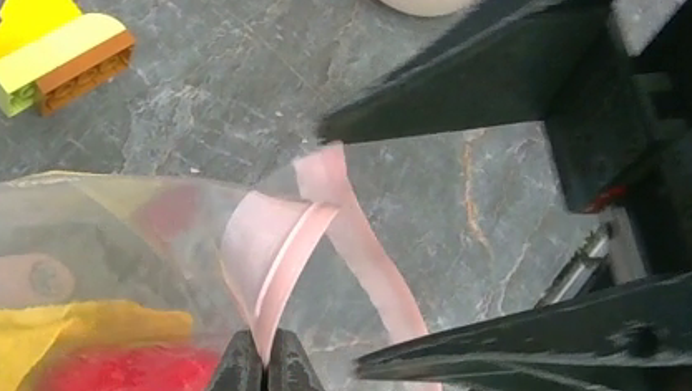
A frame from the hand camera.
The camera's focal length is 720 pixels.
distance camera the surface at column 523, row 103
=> ~244 millimeters
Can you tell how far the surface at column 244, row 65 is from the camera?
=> ~476 millimeters
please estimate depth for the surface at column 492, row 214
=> ~524 millimeters
